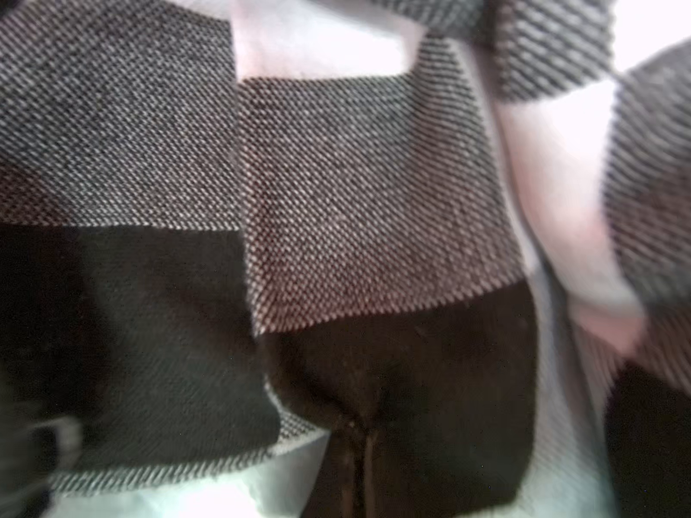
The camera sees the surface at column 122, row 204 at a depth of 3.4 inches.
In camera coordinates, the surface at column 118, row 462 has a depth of 3.8 inches.
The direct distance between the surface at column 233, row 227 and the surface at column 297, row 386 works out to 2.1 inches.
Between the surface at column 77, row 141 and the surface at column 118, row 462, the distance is 3.6 inches.
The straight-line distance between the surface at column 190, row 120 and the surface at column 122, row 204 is 1.2 inches.
